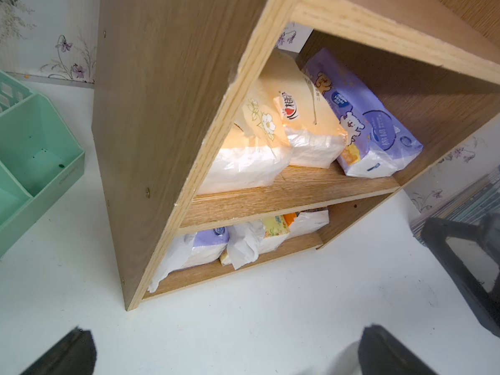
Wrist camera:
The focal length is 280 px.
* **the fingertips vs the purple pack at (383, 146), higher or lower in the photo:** Lower
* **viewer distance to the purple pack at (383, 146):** 31 cm
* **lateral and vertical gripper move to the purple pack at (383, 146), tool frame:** Right by 17 cm, down by 2 cm
